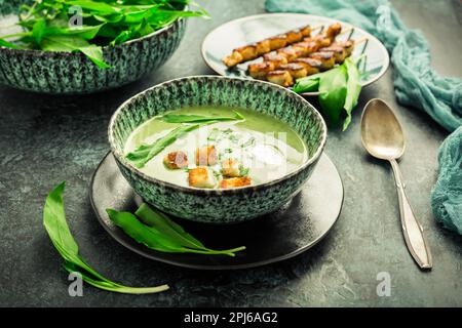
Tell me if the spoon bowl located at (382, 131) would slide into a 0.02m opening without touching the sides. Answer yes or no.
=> No
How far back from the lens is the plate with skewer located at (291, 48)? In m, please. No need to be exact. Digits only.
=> 0.83
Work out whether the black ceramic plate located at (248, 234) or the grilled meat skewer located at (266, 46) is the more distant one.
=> grilled meat skewer
